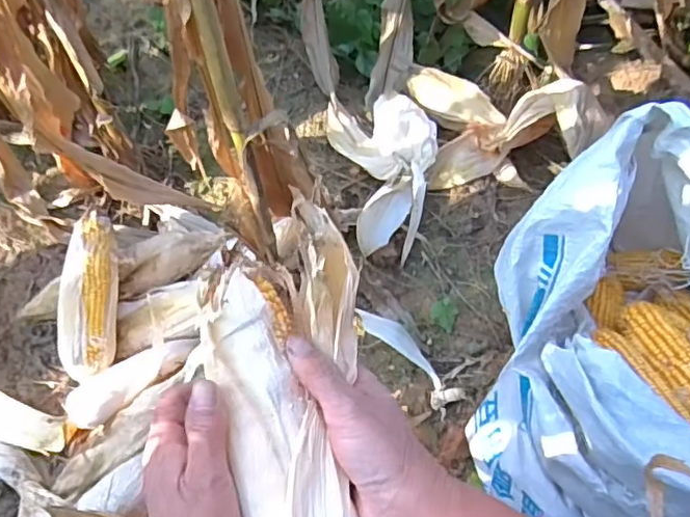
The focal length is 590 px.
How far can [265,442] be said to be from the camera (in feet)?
1.050

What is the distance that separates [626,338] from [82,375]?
0.660 meters

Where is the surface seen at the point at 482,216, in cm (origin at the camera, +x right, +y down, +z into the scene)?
(21.3, -6.4, 91.8)

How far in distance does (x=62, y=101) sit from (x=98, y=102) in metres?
0.099

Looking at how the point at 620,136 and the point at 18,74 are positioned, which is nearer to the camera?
the point at 18,74

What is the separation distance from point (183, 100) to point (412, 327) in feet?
1.391

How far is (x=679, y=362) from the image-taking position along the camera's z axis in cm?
60.5

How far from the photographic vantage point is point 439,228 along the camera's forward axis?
92.1cm

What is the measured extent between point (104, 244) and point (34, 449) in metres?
0.284

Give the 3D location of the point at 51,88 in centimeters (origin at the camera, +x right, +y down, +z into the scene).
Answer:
(-36.2, -20.9, 74.0)

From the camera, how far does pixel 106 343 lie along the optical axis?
0.776 m

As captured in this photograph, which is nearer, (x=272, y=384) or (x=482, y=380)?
(x=272, y=384)

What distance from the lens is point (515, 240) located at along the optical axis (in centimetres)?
66.3

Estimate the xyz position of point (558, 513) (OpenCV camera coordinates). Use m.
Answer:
(0.226, 0.270, 0.617)

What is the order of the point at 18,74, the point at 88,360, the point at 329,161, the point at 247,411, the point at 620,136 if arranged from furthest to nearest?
the point at 329,161, the point at 88,360, the point at 620,136, the point at 18,74, the point at 247,411

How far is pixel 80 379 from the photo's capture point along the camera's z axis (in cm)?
75.7

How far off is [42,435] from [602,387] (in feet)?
2.270

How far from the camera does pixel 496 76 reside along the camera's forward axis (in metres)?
1.068

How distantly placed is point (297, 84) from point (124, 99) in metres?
0.322

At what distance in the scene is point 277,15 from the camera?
48.42 inches

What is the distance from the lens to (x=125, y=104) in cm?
110.4

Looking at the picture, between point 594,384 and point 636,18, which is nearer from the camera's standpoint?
point 594,384

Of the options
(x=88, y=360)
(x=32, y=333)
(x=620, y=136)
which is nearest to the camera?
(x=620, y=136)
